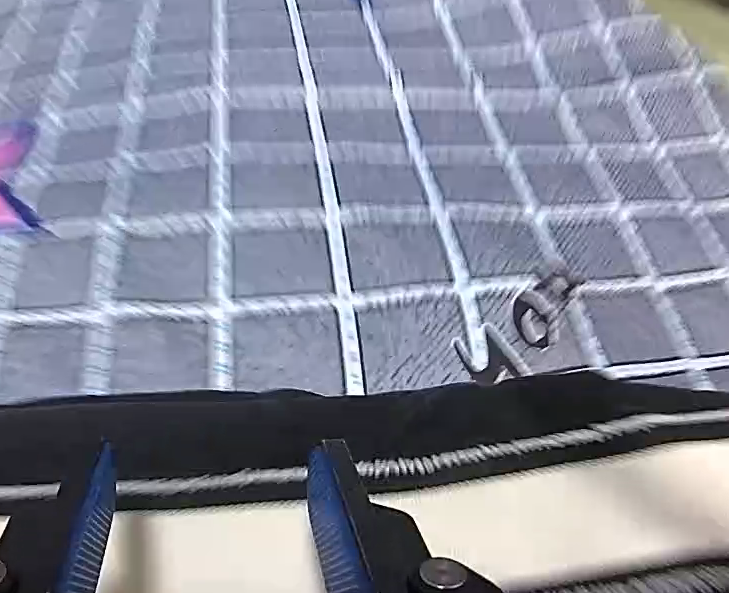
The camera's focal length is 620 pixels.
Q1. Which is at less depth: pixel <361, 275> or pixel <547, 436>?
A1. pixel <547, 436>

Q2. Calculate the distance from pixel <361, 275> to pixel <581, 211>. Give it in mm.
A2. around 103 millimetres

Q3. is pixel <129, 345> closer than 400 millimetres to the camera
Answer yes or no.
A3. yes

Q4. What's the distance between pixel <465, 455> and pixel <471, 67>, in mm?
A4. around 225 millimetres

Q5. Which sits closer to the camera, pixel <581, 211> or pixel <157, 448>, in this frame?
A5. pixel <157, 448>

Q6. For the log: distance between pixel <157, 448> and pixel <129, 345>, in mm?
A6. around 62 millimetres

